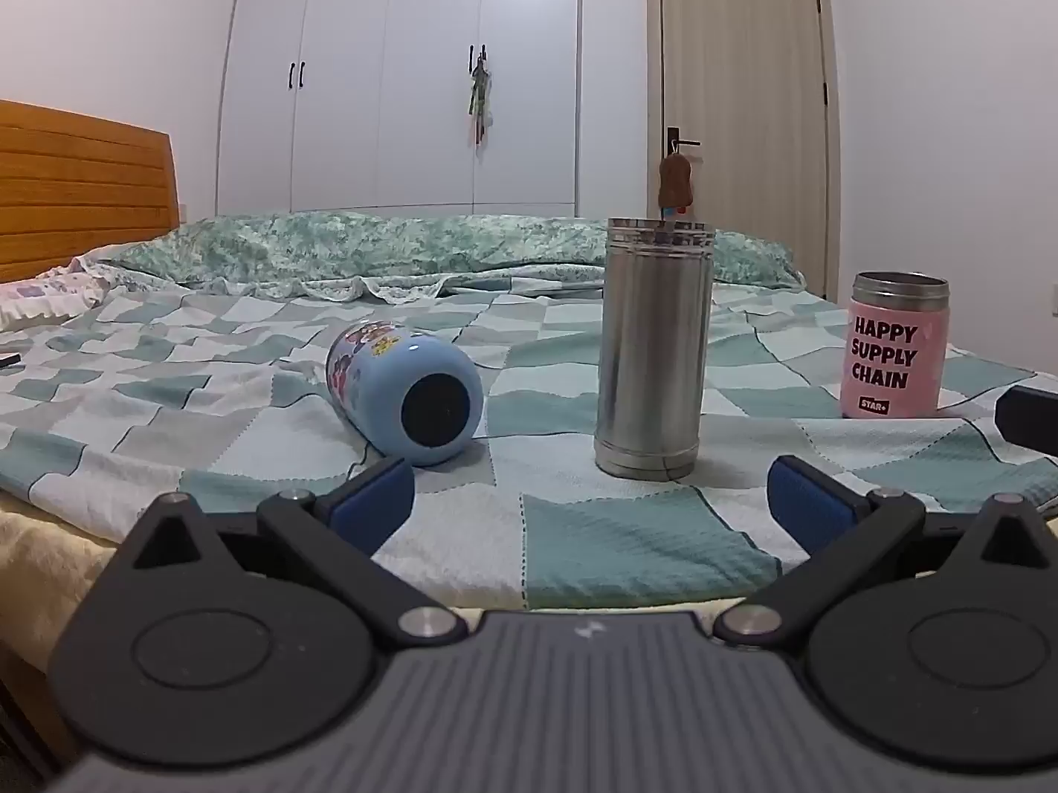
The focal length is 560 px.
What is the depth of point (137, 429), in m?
0.297
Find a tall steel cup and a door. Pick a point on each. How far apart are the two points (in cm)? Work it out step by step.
Tall steel cup: pixel (651, 348), depth: about 30.4 cm
Door: pixel (744, 111), depth: about 230.1 cm
Offset across the image: about 115.9 cm
Depth offset = 230.1 - 30.4 = 199.7 cm
Distance = sqrt(offset across the image^2 + depth offset^2) = sqrt(115.9^2 + 199.7^2) = 230.9 cm
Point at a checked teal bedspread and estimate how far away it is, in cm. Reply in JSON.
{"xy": [633, 542], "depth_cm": 22.5}
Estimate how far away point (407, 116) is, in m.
2.183
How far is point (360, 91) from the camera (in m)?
2.147
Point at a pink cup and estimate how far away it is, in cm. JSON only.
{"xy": [897, 346], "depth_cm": 34.7}
